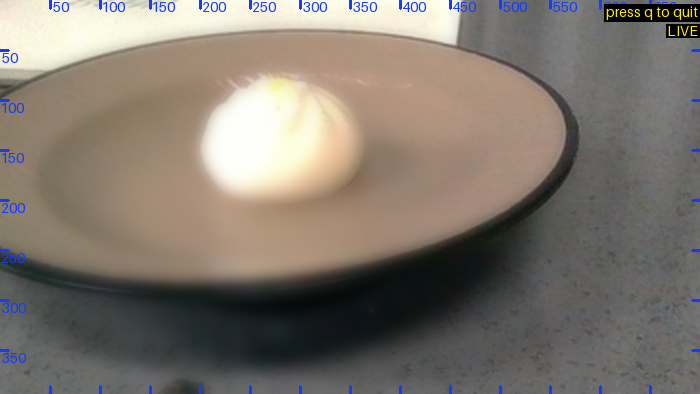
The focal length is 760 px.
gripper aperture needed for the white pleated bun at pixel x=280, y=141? 0.057m
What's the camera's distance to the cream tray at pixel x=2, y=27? 0.552m
